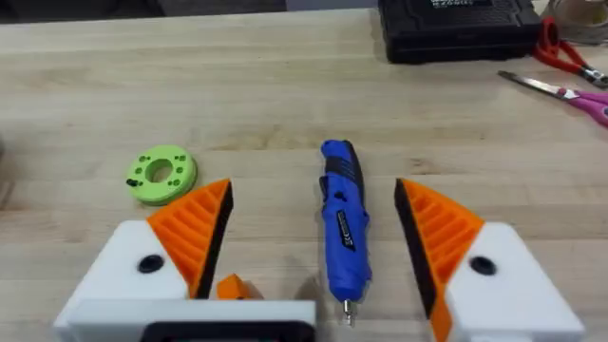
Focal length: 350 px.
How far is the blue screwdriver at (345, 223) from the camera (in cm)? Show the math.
Actual size ~ 21.3 cm
Opposite edges: (339, 141), (353, 316)
Apparent size = sqrt((353 - 339)**2 + (316 - 141)**2) = 176 px
Distance = focal length * actual size / apparent size = 350 * 21.3 / 176 = 42.4 cm
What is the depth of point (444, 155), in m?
0.480
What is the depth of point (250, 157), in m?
0.499
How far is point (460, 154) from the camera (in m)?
0.479
